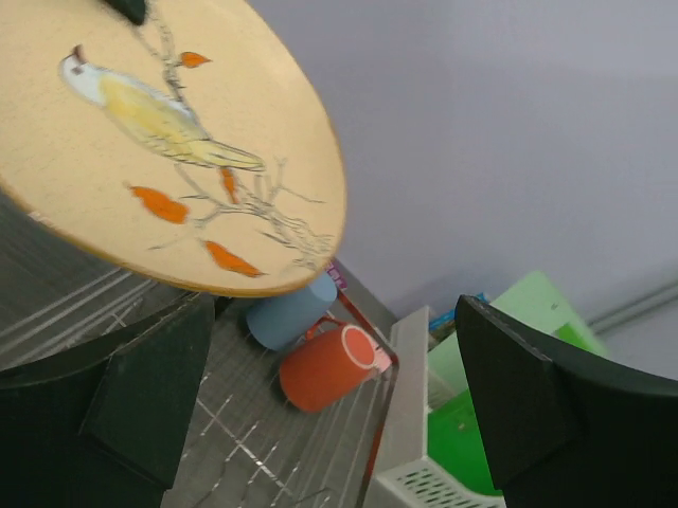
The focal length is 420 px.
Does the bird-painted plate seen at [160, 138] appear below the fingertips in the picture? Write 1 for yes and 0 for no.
0

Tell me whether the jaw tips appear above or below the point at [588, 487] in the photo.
above

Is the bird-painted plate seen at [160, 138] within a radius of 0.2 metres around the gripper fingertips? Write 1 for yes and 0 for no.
1

